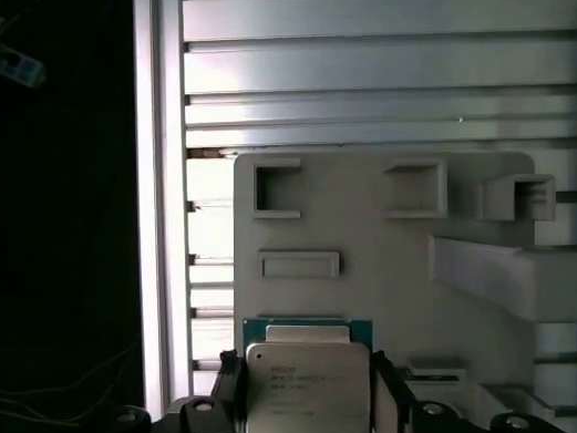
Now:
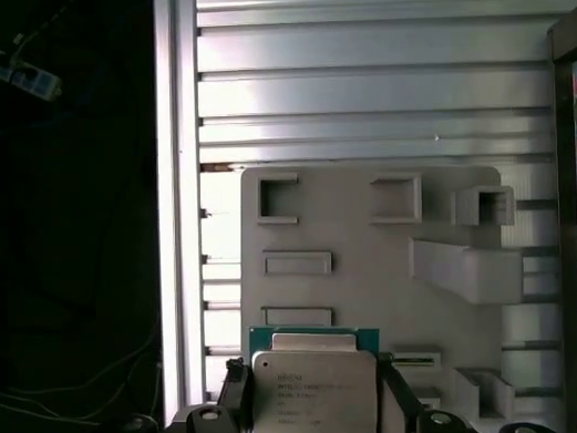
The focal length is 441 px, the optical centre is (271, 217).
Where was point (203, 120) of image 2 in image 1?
[190, 98]
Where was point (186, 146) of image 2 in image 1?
[170, 128]
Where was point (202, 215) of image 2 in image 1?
[189, 208]
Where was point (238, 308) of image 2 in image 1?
[231, 316]
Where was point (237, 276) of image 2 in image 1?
[230, 279]
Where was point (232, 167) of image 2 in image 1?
[223, 153]
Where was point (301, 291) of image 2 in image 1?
[304, 297]
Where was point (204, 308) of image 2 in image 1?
[191, 316]
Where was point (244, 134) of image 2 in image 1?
[237, 114]
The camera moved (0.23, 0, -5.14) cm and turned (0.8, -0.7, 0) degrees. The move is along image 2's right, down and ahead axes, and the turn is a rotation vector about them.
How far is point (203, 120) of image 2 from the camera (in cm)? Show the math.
Match in image 1: (190, 98)
Lens distortion: small
Without the rotation = (190, 98) rotated by (-0.8, 0.7, 0) degrees = (196, 105)
Shift in y = 105 − 120 = -15 px
Pixels from centre = 105 − 217 = -112 px
Depth = (focal length × move down − pixels from centre × move ahead) / shift = (441 × 0 − (-112) × (-5.14)) / (-15) = (0 − 575.68) / (-15) = -575.68 / (-15) = 38.4 cm
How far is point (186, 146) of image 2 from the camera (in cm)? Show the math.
Match in image 1: (170, 128)
Lens distortion: small
Without the rotation = (170, 128) rotated by (-0.8, 0.7, 0) degrees = (176, 135)
Shift in y = 135 − 146 = -11 px
Pixels from centre = 135 − 217 = -82 px
Depth = (focal length × move down − pixels from centre × move ahead) / shift = (441 × 0 − (-82) × (-5.14)) / (-11) = (0 − 421.48) / (-11) = -421.48 / (-11) = 38.3 cm
